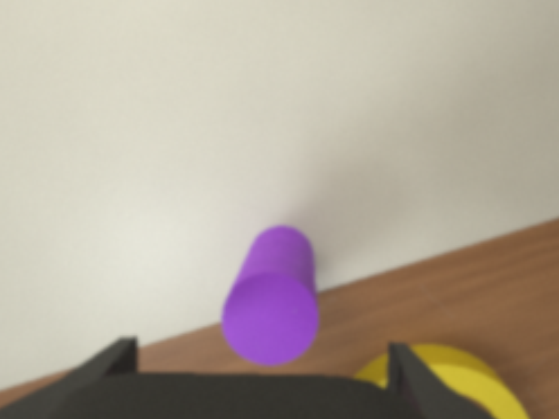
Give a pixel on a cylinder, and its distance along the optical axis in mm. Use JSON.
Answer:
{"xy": [273, 298], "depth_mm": 186}

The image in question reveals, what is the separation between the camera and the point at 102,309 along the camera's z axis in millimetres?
284

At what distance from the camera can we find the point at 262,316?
0.613ft

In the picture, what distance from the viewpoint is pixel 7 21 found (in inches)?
10.39

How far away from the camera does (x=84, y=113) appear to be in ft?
0.881

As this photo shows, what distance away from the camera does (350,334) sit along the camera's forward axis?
276 millimetres

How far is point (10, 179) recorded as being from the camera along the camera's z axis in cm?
27.6

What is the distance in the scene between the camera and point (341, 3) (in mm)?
254

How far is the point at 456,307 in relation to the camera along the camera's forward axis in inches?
10.66
